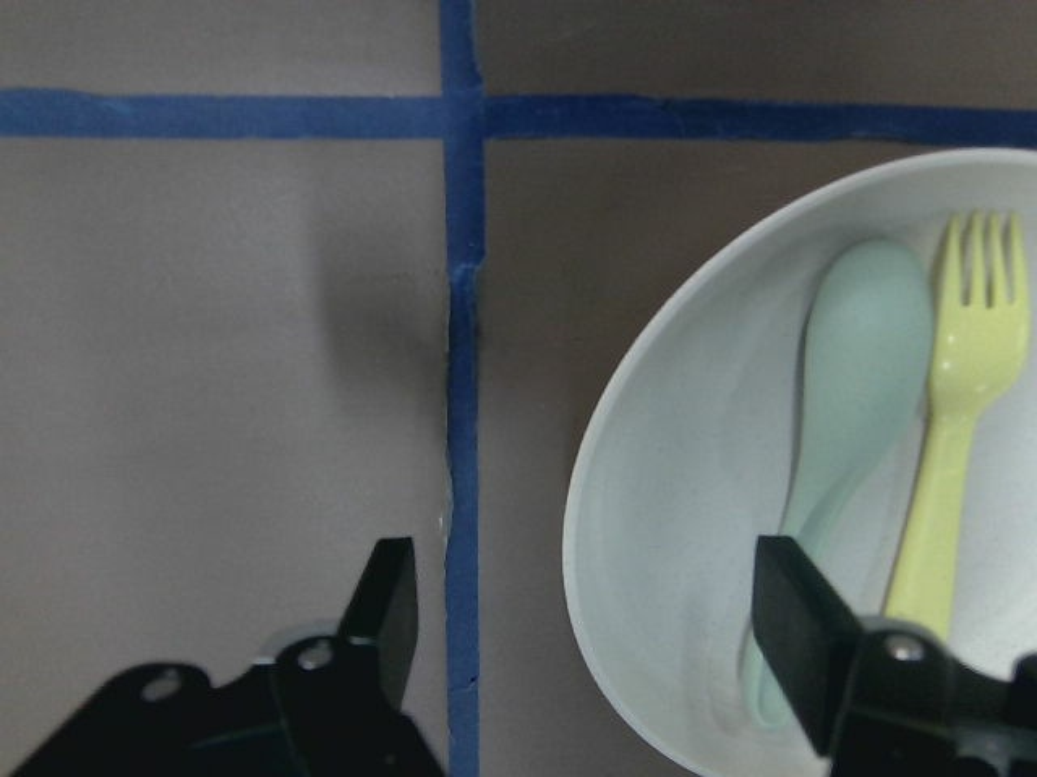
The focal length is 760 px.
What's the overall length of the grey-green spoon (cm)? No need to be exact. Tip to tip, the grey-green spoon measures about 7 cm.
